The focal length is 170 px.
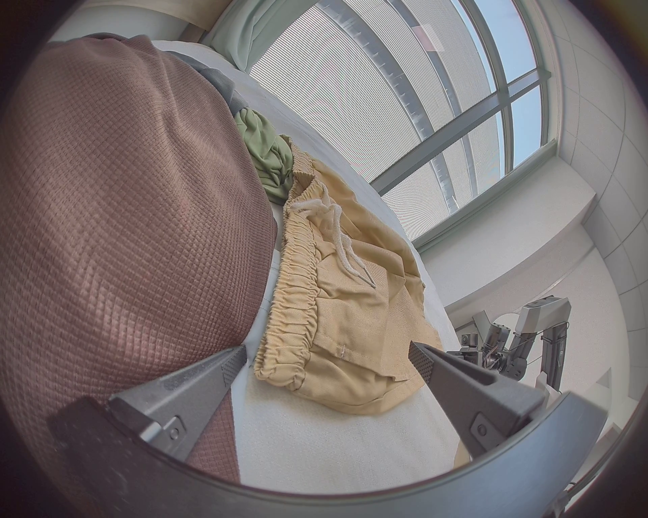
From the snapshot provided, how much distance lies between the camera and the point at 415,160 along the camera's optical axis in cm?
122.2

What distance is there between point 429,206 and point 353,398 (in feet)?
6.74

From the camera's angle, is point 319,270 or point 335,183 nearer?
point 319,270

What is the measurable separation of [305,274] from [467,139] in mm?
1957

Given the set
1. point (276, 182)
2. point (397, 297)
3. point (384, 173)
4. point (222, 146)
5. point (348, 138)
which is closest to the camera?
point (222, 146)

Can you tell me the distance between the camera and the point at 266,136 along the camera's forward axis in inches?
6.26

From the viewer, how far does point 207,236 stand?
2.55 inches

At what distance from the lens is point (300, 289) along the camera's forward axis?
0.11m

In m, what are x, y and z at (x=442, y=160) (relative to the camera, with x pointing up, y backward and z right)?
(0.892, -1.251, 1.067)

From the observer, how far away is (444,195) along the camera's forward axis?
62.40 inches

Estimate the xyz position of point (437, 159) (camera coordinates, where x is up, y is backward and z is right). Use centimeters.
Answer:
(88.1, -124.3, 99.9)

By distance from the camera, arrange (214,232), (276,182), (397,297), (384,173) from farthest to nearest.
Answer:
(384,173) → (397,297) → (276,182) → (214,232)

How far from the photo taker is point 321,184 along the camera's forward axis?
17.0cm

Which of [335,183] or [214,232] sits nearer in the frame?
[214,232]

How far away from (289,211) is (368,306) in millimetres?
103

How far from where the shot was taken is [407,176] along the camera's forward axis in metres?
1.35

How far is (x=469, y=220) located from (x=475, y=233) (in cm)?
17.5

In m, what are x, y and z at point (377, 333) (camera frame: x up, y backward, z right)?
(-0.058, -0.127, 0.042)

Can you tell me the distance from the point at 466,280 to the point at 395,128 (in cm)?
174.6

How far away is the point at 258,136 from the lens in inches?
5.93

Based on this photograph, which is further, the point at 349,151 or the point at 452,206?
the point at 452,206

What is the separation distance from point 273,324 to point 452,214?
234.2 cm

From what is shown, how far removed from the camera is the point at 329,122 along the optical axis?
3.176 ft
